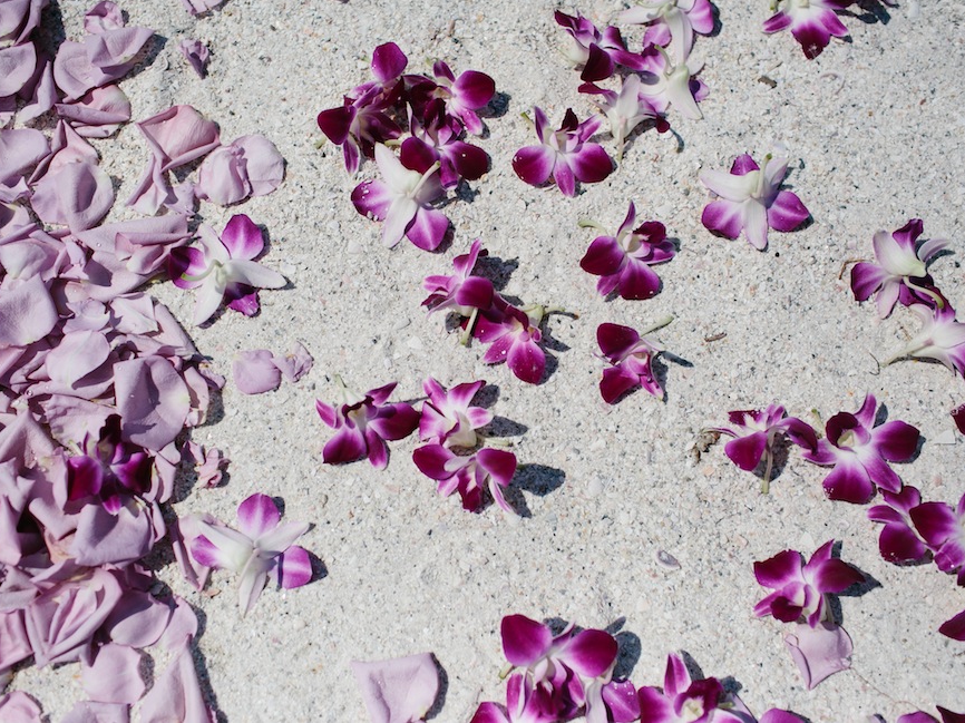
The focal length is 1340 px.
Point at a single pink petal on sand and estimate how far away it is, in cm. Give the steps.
Location: (818, 652)
Endpoints: (789, 647), (851, 654)
Size in pixels = √((851 - 789)² + (654 - 647)²) = 62 px
True size ≈ 3.3 cm
Distance = focal length × true size / size in pixels = 1340 × 3.3 / 62 = 71.3 cm
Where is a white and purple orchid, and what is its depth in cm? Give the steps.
Location: (859, 452)
Endpoints: (807, 459), (919, 433)
Size in pixels = √((919 - 807)² + (459 - 433)²) = 115 px
True size ≈ 6.3 cm
Distance = focal length × true size / size in pixels = 1340 × 6.3 / 115 = 73.4 cm
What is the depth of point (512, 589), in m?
0.728
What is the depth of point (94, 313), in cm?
76.5
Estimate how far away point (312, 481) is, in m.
0.748
